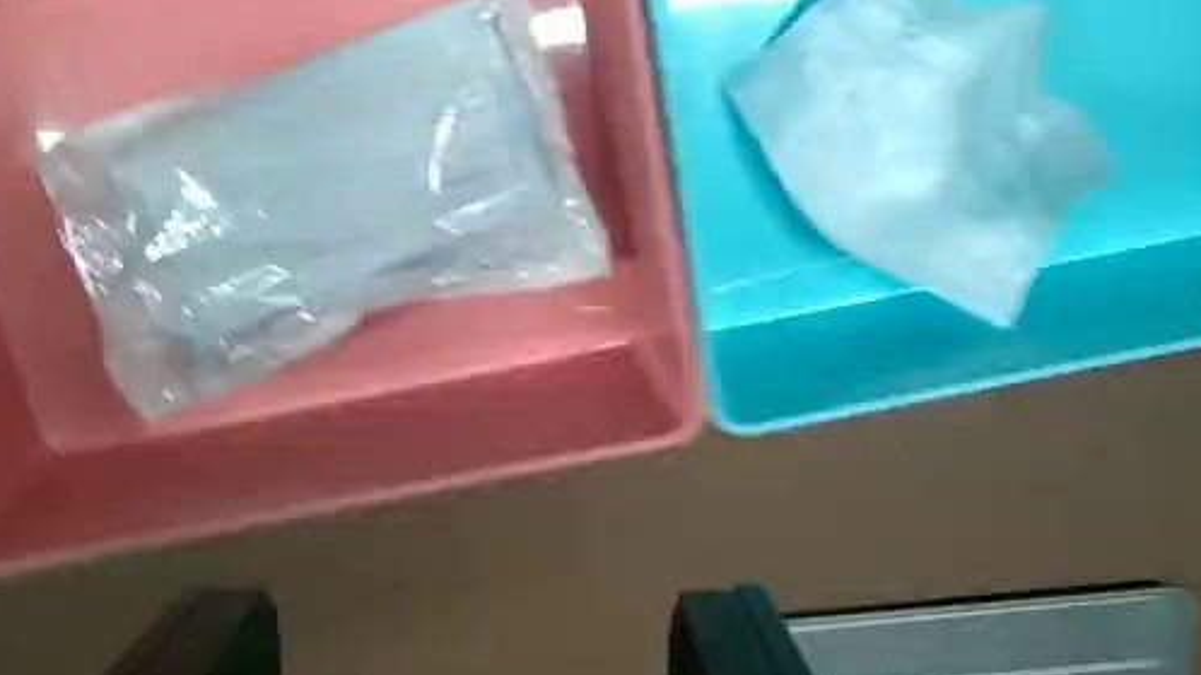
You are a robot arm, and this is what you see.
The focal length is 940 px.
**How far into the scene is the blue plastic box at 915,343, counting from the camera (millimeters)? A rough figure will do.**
399

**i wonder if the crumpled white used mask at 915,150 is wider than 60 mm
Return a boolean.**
true

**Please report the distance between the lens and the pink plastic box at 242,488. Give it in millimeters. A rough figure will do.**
384

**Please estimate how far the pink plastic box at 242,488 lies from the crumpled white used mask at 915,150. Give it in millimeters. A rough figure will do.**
320

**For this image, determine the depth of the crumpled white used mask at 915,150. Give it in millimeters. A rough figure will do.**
403

